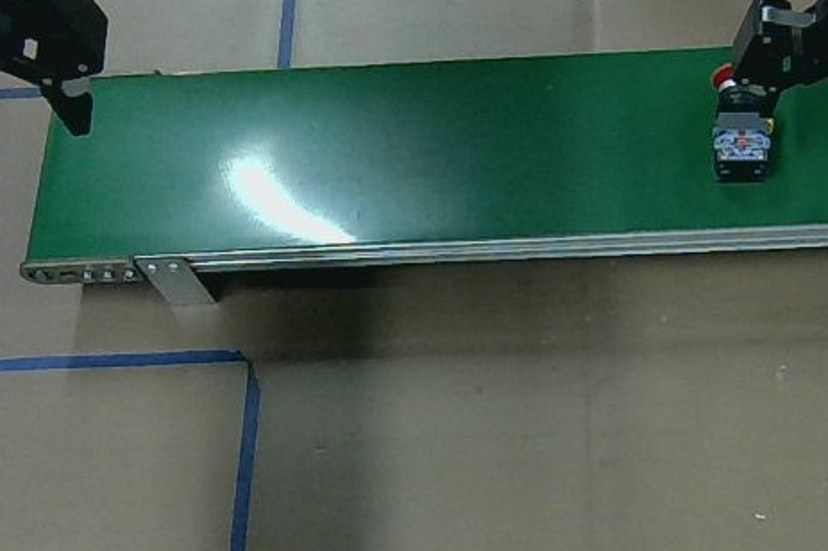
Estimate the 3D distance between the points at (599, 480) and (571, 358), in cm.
9.3
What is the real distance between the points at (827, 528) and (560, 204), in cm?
28.2
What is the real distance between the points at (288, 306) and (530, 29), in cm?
29.8
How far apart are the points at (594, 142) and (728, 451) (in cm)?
23.4
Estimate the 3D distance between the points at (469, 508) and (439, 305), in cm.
15.7
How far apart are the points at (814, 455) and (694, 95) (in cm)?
26.5
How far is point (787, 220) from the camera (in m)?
0.84
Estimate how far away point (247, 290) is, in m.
0.91
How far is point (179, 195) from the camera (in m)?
0.87
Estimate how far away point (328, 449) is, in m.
0.86
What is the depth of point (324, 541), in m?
0.84
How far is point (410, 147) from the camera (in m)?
0.88
